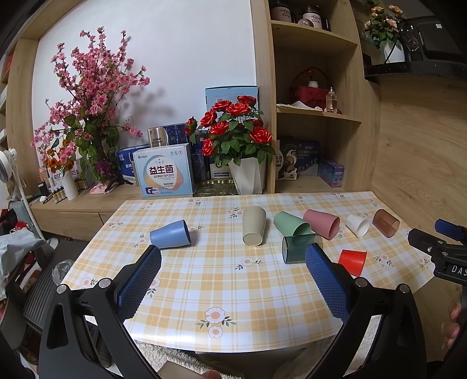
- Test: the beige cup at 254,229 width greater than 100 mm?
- No.
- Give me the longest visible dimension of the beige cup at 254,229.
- Judging from the image, the beige cup at 254,229 is about 119 mm long.
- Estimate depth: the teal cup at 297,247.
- The teal cup at 297,247 is at a depth of 382 mm.
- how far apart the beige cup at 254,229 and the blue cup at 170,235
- A straight line from the beige cup at 254,229 to the blue cup at 170,235 would be 222 mm long.
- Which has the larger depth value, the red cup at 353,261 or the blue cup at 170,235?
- Of the red cup at 353,261 and the blue cup at 170,235, the one sitting further away is the blue cup.
